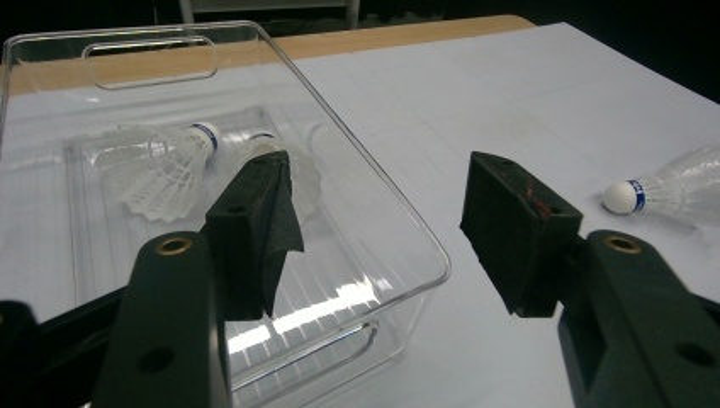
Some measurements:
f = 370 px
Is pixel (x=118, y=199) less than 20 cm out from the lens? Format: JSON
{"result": false}
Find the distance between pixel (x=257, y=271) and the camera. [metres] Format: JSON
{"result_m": 0.08}
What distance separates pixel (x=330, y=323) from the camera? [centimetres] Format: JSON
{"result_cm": 21}
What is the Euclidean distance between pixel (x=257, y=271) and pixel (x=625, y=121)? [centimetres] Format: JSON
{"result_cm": 48}
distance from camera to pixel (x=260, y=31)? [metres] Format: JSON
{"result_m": 0.27}
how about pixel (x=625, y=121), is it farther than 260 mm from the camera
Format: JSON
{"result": true}
